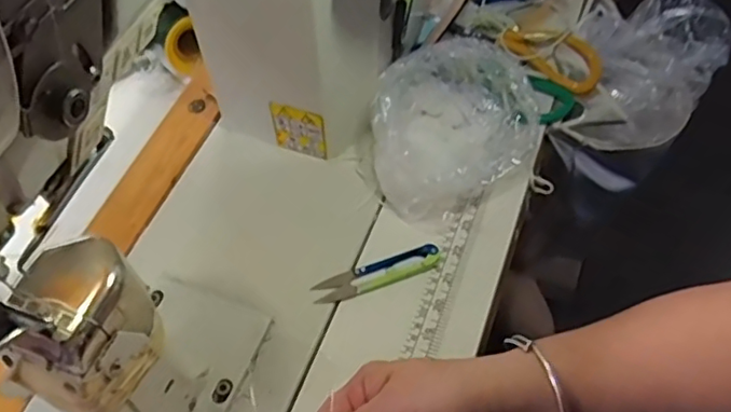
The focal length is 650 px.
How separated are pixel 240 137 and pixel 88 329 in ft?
1.01

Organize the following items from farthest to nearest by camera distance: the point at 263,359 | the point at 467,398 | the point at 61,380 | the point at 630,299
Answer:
the point at 630,299
the point at 263,359
the point at 467,398
the point at 61,380

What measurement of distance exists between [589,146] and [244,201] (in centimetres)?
31.8

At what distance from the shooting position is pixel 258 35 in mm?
482

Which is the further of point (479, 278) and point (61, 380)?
point (479, 278)

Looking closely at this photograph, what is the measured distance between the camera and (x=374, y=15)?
503 millimetres

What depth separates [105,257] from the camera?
1.097ft

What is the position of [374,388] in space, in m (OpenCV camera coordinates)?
(0.005, 0.106, 0.374)

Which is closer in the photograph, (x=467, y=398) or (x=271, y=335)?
(x=467, y=398)

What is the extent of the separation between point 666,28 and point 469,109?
19.4cm

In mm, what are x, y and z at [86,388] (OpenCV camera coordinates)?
(-139, 91, 323)

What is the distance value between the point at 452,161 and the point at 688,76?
26.1cm

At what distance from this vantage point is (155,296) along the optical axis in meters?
0.51

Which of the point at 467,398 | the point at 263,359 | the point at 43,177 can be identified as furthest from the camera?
the point at 263,359

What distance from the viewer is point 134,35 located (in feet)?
0.89

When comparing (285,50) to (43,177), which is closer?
(43,177)

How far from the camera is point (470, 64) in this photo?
0.53 meters

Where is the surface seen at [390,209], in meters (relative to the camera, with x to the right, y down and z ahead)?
(0.021, 0.003, 0.547)

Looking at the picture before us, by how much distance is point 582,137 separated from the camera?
588mm

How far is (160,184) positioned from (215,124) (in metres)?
0.08

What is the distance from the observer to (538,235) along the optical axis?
71.8 centimetres

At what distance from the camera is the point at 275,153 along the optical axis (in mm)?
591

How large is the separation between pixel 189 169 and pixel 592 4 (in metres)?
0.45
